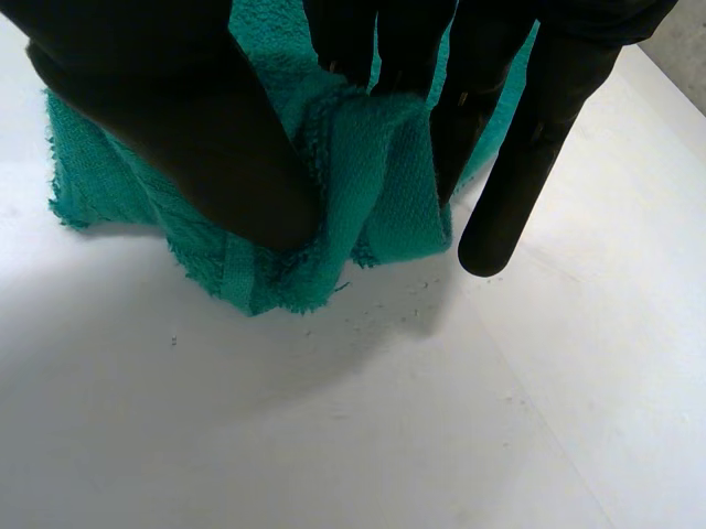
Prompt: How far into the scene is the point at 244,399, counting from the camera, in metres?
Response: 0.117 metres

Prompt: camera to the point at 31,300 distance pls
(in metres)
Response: 0.110 metres

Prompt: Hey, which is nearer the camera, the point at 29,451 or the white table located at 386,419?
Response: the point at 29,451

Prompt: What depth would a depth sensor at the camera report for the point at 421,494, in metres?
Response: 0.123 metres

